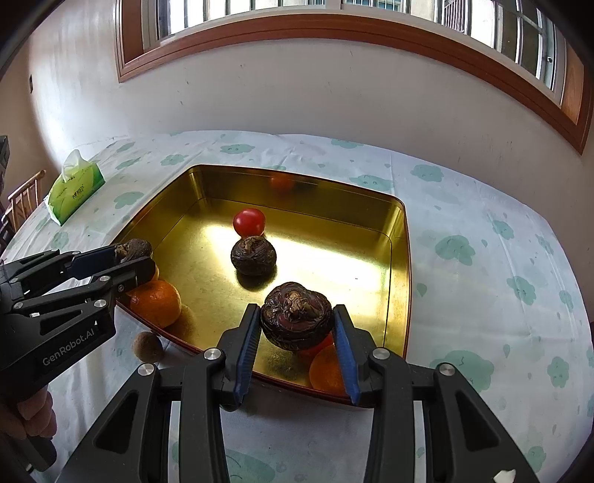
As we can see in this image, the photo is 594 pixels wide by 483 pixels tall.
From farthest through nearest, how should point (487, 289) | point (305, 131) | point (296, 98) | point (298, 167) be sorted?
point (305, 131)
point (296, 98)
point (298, 167)
point (487, 289)

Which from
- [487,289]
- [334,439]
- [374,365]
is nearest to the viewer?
[374,365]

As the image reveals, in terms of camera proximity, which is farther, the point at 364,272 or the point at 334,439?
the point at 364,272

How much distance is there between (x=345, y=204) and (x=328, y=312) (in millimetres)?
140

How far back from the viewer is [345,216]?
0.765 feet

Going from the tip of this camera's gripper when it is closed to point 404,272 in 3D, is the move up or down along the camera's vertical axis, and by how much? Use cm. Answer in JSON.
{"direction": "up", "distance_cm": 2.2}

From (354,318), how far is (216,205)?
7.88 inches

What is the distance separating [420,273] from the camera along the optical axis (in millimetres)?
200

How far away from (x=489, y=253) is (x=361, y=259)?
0.623 feet

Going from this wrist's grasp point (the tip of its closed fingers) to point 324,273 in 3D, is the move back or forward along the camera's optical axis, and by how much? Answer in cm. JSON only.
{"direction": "forward", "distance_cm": 7.1}

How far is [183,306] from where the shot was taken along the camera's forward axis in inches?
6.84

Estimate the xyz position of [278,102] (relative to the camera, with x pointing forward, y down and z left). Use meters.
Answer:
(0.481, -0.375, 0.044)

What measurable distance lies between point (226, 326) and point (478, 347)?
221mm

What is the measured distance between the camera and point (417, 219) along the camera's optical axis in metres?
0.254

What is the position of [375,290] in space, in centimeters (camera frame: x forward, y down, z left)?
(18.8, 3.3, -6.8)

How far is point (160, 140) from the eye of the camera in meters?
0.445

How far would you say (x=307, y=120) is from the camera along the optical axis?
0.495 meters

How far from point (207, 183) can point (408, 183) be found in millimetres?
287

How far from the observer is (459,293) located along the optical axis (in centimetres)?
18.3

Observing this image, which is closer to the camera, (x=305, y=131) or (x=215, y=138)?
(x=215, y=138)

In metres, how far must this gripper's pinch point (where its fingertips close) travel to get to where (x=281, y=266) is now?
0.080

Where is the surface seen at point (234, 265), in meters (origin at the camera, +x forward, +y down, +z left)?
(0.188, 0.010, 0.052)

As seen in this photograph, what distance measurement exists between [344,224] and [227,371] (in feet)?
0.654

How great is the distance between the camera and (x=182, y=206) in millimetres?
243

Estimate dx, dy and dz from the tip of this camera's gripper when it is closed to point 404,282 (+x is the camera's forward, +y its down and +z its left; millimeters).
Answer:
(15, -16, -74)

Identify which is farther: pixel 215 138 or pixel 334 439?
pixel 215 138

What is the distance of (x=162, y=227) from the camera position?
21.9 cm
